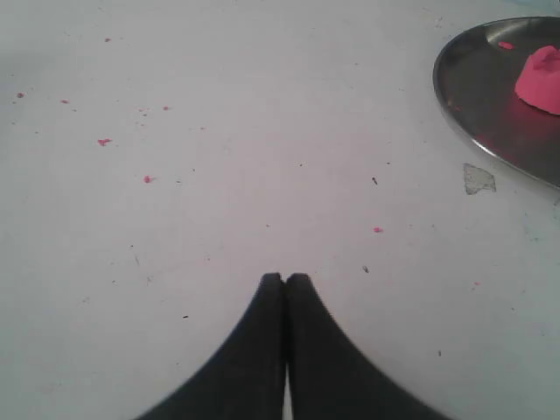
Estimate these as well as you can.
Looking at this photo, is the spot at <174, 31> farther from the camera than the spot at <235, 394>?
[A] No
[B] Yes

B

Any idea how far the spot at <414, 139> is from the spot at <528, 272>?
[A] 12.7 centimeters
[B] 6.3 centimeters

A

Now find how far the spot at <235, 394> is from the spot at <492, 204>.
[A] 26.8 centimeters
[B] 37.7 centimeters

A

Give the depth of the spot at <523, 342> relative to the camera.
[A] 10.1 centimeters
[B] 22.0 centimeters

B

How much further from the lens than the spot at <100, 399> is the spot at <492, 204>?
[A] 4.6 centimeters
[B] 13.7 centimeters
[C] 8.0 centimeters

C

Not the pixel distance, the real one: how far is the spot at <174, 31> from the spot at <523, 342>?
[A] 42.8 centimeters
[B] 60.3 centimeters
[C] 84.8 centimeters
[D] 30.4 centimeters

A

Tell me the distance from the viewpoint to the spot at <414, 139>.
[A] 21.6 centimeters
[B] 33.4 centimeters

B

